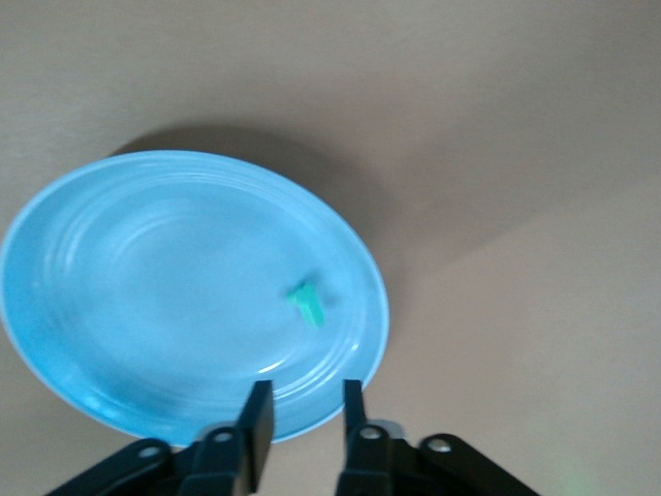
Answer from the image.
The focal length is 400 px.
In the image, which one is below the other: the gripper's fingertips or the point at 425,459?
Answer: the point at 425,459
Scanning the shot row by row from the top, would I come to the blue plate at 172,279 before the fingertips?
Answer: yes
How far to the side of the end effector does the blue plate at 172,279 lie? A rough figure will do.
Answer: left: 8 cm
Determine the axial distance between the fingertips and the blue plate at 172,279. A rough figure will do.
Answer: ~6 cm
